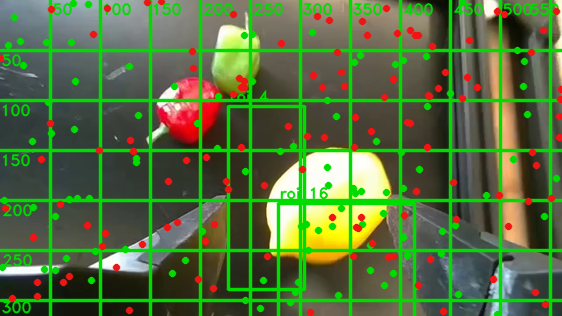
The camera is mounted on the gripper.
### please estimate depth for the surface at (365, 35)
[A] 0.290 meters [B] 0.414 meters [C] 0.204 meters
[C]

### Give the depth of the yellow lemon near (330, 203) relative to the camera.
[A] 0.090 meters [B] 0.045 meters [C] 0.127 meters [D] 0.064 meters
[C]

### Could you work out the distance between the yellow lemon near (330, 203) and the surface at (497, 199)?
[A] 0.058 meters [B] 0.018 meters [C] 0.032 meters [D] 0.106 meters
[D]

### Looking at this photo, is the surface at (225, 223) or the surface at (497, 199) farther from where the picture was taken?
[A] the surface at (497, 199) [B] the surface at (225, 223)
[A]

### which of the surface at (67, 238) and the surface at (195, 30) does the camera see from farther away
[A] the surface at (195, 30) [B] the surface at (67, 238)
[A]

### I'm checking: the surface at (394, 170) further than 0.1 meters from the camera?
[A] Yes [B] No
[A]

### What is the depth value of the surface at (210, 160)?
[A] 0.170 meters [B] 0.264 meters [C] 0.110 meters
[A]

